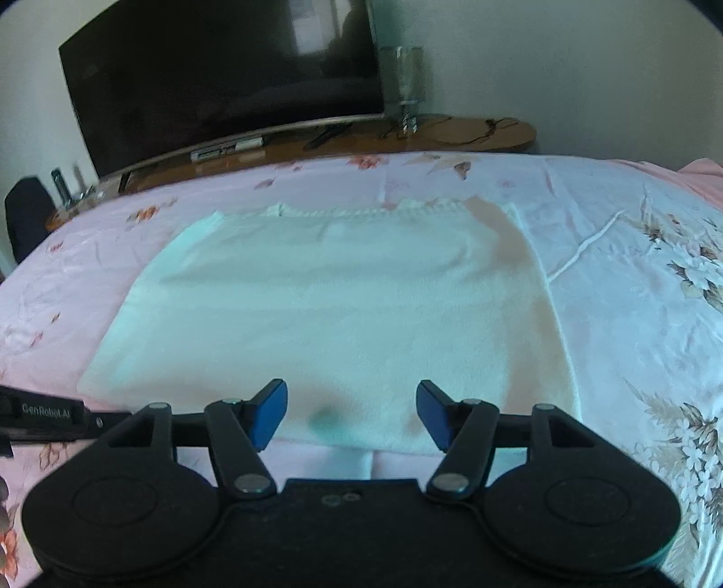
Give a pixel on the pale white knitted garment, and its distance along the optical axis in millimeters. (326, 311), 255mm
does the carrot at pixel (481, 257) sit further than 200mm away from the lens carrot not found
